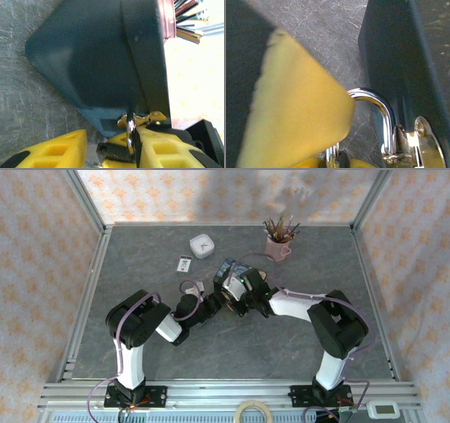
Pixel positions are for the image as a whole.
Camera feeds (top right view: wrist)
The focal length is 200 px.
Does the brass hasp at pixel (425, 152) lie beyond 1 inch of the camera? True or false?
true
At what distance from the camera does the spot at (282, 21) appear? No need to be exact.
It's about 6 inches away.
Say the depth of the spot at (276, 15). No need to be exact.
Close to 6 inches.
